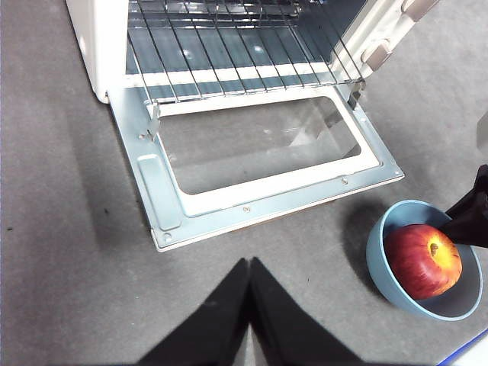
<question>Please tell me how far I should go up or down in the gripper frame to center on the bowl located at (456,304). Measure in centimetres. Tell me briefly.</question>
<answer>Roughly 15.9 cm down.</answer>
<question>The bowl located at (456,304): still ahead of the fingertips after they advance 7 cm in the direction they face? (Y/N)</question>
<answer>Y</answer>
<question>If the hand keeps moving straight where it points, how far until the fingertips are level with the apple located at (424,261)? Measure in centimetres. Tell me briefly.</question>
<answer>Looks like 18.1 cm.</answer>
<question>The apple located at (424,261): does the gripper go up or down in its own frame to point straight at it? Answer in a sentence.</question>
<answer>You'd move down.</answer>
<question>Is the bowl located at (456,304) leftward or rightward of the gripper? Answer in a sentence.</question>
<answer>That's right.</answer>
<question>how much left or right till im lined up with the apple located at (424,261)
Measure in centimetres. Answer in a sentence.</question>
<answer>My estimate is 16.6 cm to the right.</answer>
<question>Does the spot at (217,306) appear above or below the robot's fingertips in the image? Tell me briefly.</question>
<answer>The spot at (217,306) appears below the robot's fingertips in the image.</answer>
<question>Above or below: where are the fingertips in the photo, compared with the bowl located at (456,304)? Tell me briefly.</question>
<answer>In the photo, the fingertips are above the bowl located at (456,304).</answer>
